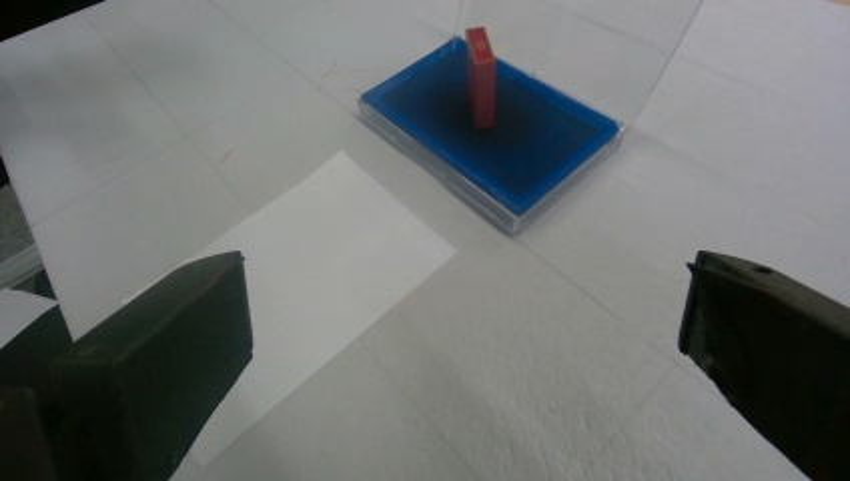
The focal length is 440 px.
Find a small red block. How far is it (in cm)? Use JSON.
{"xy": [482, 77], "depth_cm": 22.4}
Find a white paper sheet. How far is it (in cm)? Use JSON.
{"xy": [291, 271], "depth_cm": 22.9}
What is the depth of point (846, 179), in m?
0.225
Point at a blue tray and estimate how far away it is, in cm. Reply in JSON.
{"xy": [542, 151], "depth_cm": 23.6}
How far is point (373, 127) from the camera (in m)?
0.282
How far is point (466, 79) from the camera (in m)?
0.275
